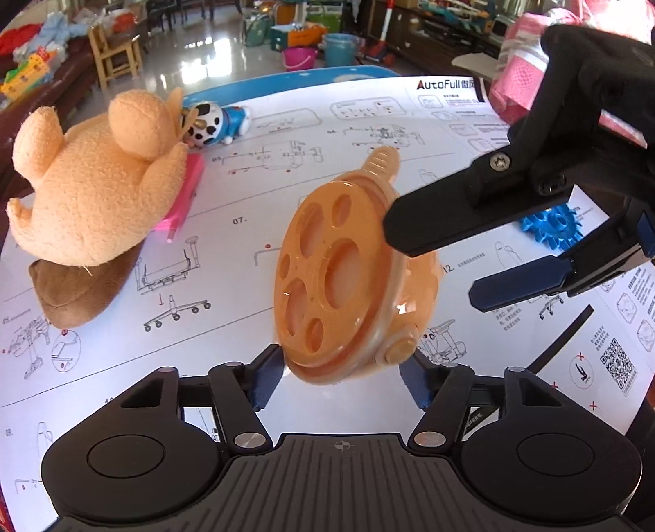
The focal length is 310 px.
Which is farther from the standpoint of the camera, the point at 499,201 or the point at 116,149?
the point at 116,149

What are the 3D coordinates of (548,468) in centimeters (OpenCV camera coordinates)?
(4.4, 4.0, 4.3)

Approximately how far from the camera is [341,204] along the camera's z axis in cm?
12.1

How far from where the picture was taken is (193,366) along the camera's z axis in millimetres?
171

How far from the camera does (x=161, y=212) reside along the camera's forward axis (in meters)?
0.16

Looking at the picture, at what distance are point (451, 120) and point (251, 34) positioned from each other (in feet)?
8.08

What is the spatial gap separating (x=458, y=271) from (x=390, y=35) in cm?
219.8

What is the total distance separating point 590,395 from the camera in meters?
0.17

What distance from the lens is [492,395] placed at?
82 millimetres

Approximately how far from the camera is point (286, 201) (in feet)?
0.84

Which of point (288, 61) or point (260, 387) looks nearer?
point (260, 387)

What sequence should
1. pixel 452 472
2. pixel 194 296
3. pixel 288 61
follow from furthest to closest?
pixel 288 61
pixel 194 296
pixel 452 472

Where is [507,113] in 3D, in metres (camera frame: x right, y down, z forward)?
(0.300, -0.292, 0.430)

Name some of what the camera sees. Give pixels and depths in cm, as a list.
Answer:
- tan plush animal (94,188): 12.8 cm
- blue plastic gear (552,228): 27.5 cm
- tabletop (368,135): 32.8 cm

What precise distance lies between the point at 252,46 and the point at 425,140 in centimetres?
251.6

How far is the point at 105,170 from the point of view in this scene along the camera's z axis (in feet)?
0.43

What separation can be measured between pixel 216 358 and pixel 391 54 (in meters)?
2.26

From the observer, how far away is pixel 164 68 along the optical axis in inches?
65.99
